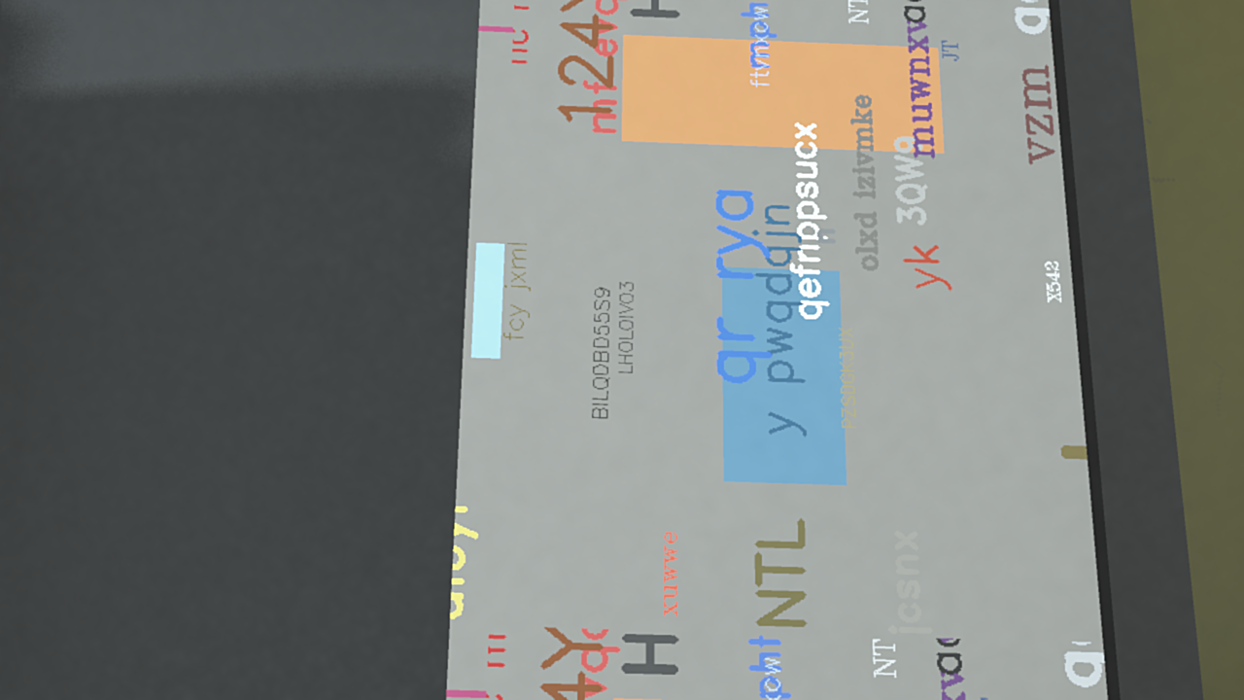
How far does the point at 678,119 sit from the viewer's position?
8.14 inches

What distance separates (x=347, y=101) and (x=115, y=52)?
5.0 centimetres

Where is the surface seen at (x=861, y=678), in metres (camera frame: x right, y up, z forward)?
(0.022, -0.030, 0.184)

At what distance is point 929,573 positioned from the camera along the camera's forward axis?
7.43 inches

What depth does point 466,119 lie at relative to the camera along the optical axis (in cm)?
40.9

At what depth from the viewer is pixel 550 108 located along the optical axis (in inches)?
8.12

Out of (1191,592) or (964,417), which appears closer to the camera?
(964,417)

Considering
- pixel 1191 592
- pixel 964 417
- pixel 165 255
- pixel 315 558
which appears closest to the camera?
pixel 964 417

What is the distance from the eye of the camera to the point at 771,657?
0.605 ft

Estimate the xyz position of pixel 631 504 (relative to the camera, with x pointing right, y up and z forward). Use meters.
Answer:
(0.001, -0.015, 0.190)

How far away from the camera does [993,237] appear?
20.3cm

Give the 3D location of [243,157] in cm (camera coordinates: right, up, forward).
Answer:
(-7.7, 3.9, 40.5)

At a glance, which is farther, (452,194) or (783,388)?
(452,194)

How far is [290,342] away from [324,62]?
64 millimetres

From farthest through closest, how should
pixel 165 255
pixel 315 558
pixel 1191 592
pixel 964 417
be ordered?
pixel 165 255 > pixel 315 558 > pixel 1191 592 > pixel 964 417

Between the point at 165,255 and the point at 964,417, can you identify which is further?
the point at 165,255

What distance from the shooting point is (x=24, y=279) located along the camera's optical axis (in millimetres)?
393

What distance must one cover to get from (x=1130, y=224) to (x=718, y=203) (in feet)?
0.453

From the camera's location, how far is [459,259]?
1.300 feet

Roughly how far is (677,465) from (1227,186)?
9.91 inches

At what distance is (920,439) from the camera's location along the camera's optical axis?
19.4cm

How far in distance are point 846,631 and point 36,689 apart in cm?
21.9

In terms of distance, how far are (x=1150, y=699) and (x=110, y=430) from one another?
0.659 ft
